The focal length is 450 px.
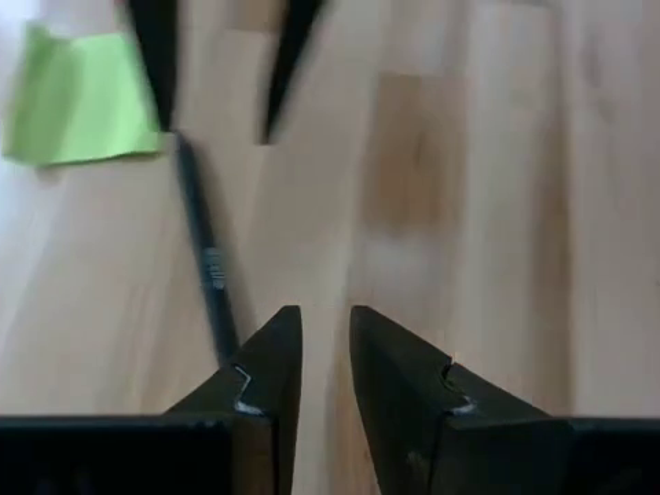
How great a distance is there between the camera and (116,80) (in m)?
0.22

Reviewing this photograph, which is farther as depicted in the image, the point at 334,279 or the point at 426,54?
the point at 426,54

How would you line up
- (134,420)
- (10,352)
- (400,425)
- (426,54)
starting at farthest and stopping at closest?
1. (426,54)
2. (10,352)
3. (400,425)
4. (134,420)

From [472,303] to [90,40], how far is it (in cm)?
23.3

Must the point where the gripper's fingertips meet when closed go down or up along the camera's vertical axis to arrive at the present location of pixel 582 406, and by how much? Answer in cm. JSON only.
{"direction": "down", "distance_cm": 3.8}

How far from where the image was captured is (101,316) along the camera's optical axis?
0.587ft

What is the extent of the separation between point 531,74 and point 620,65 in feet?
0.14

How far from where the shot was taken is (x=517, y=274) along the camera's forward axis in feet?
0.61

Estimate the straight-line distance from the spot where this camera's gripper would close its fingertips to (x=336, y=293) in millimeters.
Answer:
73

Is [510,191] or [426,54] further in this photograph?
[426,54]

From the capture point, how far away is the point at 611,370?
17.3cm

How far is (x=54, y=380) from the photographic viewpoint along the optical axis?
17.0 cm

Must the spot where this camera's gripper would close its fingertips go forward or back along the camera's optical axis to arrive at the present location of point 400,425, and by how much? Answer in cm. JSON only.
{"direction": "back", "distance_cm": 3.7}

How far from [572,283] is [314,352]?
10.6 centimetres

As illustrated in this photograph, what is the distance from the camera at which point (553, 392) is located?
0.17 m

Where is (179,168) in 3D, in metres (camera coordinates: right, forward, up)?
(-0.069, 0.199, 0.036)

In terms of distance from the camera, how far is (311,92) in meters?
0.22

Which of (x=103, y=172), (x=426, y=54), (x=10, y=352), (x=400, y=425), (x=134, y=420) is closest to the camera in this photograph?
(x=134, y=420)

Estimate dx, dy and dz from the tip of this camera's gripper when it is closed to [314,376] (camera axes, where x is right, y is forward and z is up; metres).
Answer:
(-0.007, 0.062, -0.030)

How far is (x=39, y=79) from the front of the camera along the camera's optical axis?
21.7 cm

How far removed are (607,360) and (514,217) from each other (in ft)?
0.21

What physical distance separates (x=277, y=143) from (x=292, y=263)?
0.194 feet

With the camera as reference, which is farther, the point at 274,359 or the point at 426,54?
the point at 426,54

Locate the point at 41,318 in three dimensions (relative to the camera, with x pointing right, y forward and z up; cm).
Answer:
(-12.3, 17.9, -3.0)

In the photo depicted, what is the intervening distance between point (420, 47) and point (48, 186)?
0.19 meters

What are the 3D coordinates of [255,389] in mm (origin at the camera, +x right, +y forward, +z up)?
(-11, 65, -21)

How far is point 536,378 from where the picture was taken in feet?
0.56
